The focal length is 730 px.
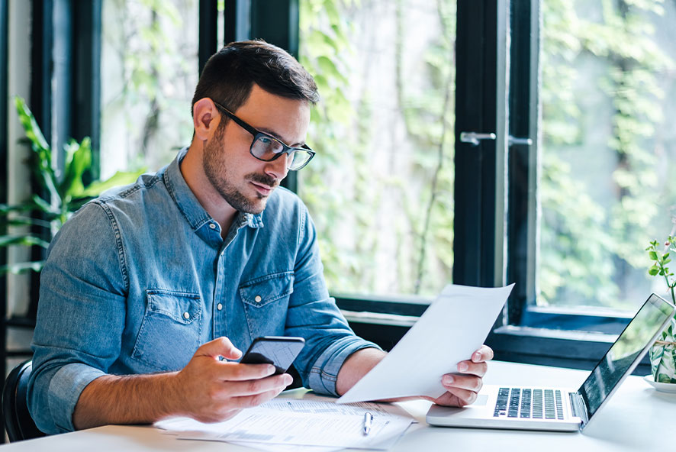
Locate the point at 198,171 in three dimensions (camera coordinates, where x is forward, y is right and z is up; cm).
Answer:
(164, -31, 12)

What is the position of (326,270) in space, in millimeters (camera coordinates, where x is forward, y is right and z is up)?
(2422, -39, -147)

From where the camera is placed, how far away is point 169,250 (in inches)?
60.2

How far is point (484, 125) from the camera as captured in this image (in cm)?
200

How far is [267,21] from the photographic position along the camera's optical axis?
2.45 metres

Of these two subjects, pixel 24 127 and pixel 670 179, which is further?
pixel 24 127

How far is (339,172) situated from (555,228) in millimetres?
739

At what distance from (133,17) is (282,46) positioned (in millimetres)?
808

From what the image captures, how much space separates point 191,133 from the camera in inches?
107

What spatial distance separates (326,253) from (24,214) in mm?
1311

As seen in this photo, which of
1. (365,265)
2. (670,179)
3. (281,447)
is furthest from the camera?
(365,265)

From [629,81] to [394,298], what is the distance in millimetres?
919

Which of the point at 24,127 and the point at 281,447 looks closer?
the point at 281,447

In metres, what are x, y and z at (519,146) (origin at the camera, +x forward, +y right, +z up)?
(2.03, 0.51, 0.22)

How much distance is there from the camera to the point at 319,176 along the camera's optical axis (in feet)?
8.00

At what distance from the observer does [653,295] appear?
1.44 meters

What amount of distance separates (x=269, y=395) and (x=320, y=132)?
1420 mm

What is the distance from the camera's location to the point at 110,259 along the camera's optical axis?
1.40 m

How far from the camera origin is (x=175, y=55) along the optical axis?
9.08 ft

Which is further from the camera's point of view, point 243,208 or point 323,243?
point 323,243

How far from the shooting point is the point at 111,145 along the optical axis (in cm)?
290

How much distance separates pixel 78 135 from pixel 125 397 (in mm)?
1948

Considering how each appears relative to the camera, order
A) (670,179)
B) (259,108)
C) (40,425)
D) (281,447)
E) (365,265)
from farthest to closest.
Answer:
(365,265) → (670,179) → (259,108) → (40,425) → (281,447)
